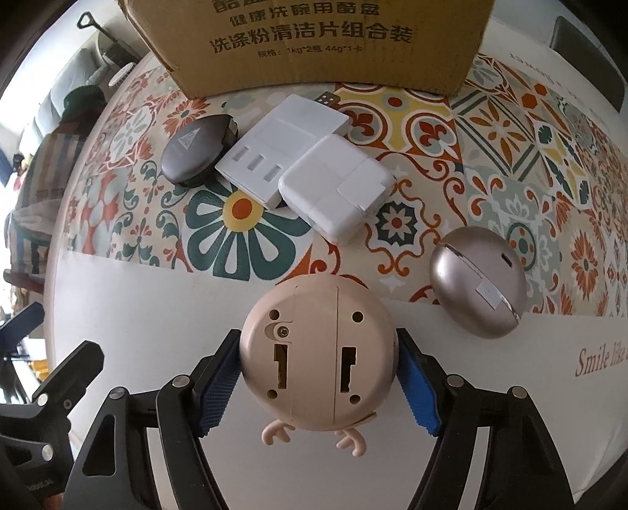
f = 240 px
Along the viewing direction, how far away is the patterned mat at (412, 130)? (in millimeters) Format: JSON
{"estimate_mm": 135}
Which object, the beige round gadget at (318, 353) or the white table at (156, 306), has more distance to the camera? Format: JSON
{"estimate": "white table"}
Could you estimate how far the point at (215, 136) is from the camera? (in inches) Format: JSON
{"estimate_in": 4.9}
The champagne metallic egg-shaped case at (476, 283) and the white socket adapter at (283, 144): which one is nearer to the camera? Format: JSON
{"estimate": "champagne metallic egg-shaped case"}
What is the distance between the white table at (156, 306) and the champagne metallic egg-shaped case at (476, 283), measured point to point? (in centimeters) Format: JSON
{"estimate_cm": 19.0}
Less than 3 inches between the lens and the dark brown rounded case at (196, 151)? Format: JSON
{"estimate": false}
